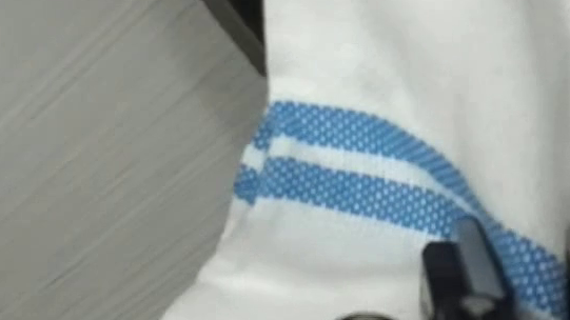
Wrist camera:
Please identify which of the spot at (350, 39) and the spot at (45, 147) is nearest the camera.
spot at (350, 39)

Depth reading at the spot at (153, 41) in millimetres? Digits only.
287

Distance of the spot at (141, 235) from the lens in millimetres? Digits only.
317

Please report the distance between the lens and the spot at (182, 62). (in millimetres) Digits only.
287

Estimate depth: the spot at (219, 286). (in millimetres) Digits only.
183

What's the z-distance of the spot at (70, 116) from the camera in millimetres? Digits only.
307

